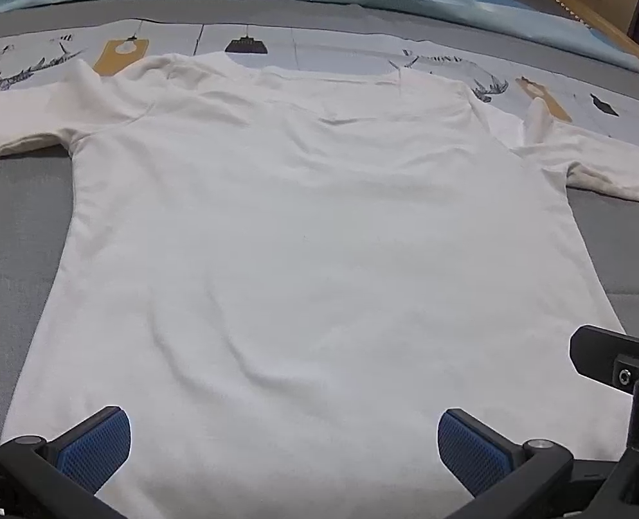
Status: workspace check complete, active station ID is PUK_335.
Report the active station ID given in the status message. The active station ID is PUK_335.
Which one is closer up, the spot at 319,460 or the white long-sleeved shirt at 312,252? the spot at 319,460
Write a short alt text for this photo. A plain white long-sleeved shirt lies spread out on a grey surface in front of a robot gripper.
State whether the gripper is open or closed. Open
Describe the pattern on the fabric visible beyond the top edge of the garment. It is white with dark branch-like drawings, tan shapes and small dark shapes printed on it.
